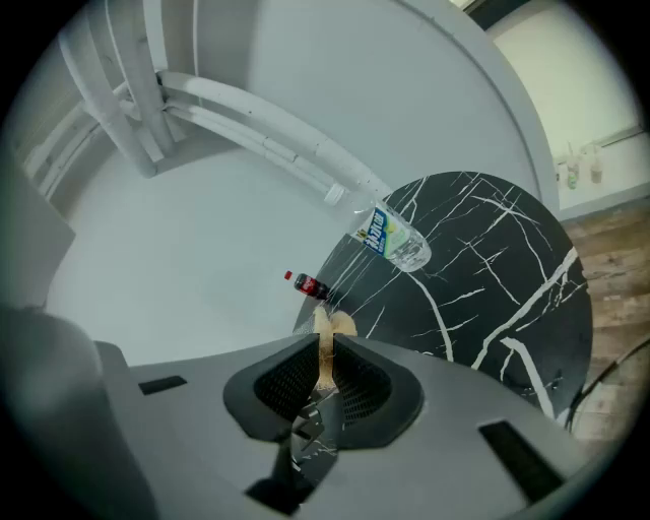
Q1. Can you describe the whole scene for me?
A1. A gripper with dark fingers reaches toward a round black surface with white marble-like veins, where a clear plastic bottle and a small dark bottle with a red cap lie near the edge. A tan object is at the gripper's fingertips. Around them are pale walls and floor, curved white rails, and a patch of wood-look flooring on the right.

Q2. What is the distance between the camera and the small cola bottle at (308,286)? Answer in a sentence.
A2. It's 49.0 centimeters away.

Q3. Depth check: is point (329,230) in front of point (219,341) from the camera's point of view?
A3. no

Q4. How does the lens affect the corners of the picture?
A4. They are darkened and distorted

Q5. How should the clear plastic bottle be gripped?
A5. Gently around its body, without crushing it

